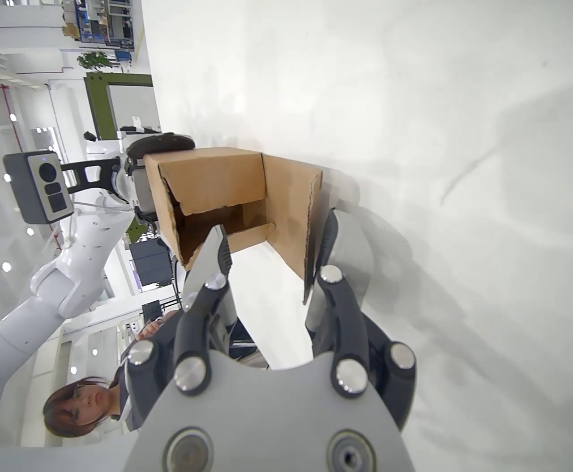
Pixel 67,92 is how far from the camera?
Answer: 4516 mm
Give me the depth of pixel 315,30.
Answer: 103 mm
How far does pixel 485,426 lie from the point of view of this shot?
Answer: 74 mm
